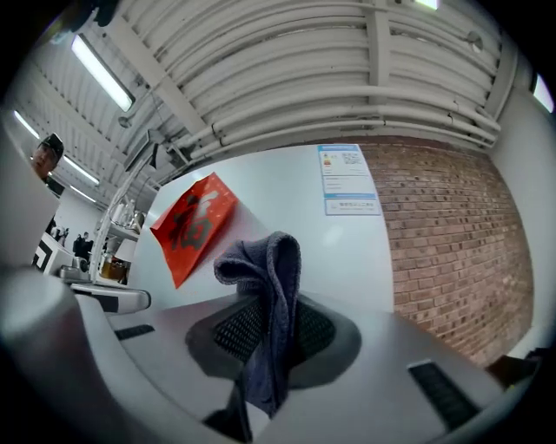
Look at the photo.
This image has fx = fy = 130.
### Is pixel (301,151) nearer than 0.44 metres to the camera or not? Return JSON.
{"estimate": true}

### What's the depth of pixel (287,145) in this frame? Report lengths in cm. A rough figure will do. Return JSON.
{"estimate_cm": 121}

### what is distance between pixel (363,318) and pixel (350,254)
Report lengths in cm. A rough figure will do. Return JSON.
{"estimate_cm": 7}

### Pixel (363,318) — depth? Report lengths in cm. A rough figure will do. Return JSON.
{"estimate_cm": 10}

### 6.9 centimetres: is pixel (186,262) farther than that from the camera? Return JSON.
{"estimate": true}

